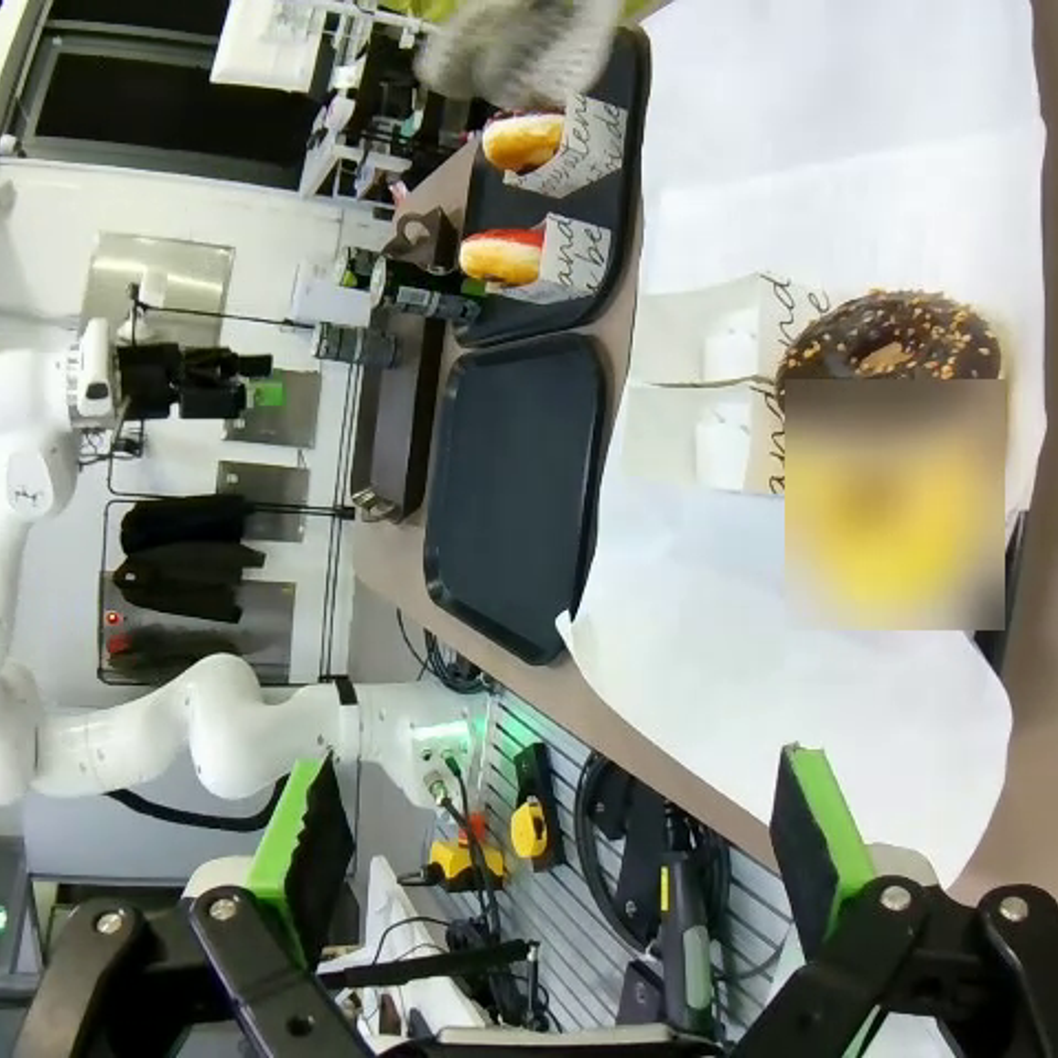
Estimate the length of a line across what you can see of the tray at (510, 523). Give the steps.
Physical span ~ 26.9 cm
Edges: (498, 645), (530, 342)
Span in the image = sqrt((530 - 498)**2 + (645 - 342)**2) = 305 px
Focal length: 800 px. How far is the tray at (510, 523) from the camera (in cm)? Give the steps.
Distance from the camera = focal length * physical span / span in the image = 800 * 26.9 / 305 = 70.6 cm
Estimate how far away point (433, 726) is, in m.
1.090
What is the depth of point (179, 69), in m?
3.175
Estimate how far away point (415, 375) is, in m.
1.000
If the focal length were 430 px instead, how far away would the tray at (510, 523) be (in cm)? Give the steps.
Distance from the camera = focal length * physical span / span in the image = 430 * 26.9 / 305 = 37.9 cm
